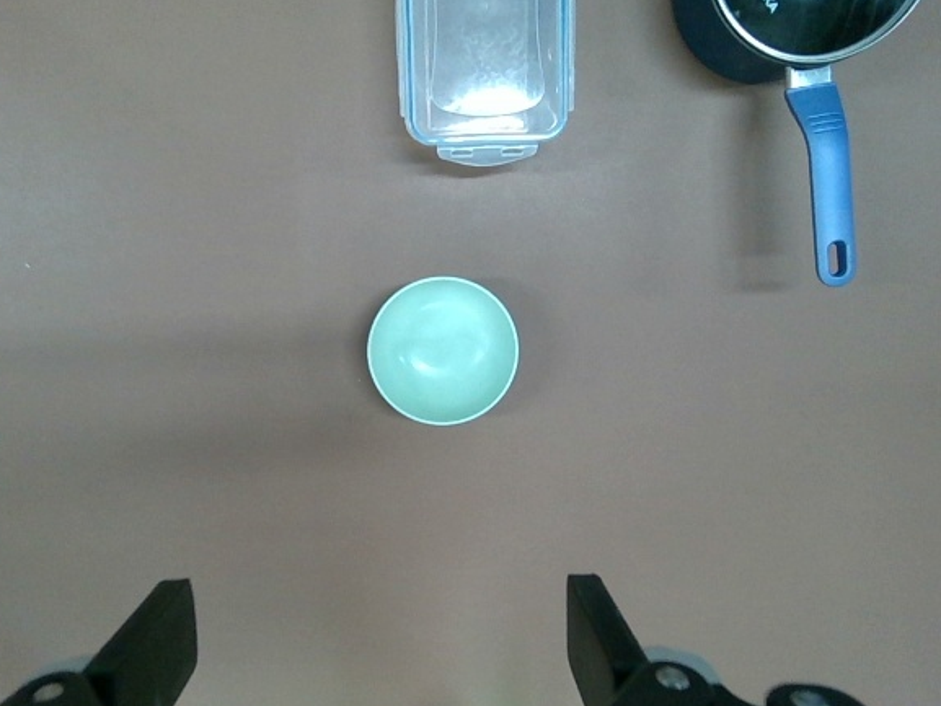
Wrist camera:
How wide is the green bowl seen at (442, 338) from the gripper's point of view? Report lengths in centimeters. 13.9 cm
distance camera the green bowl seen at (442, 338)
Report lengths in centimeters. 60.5 cm
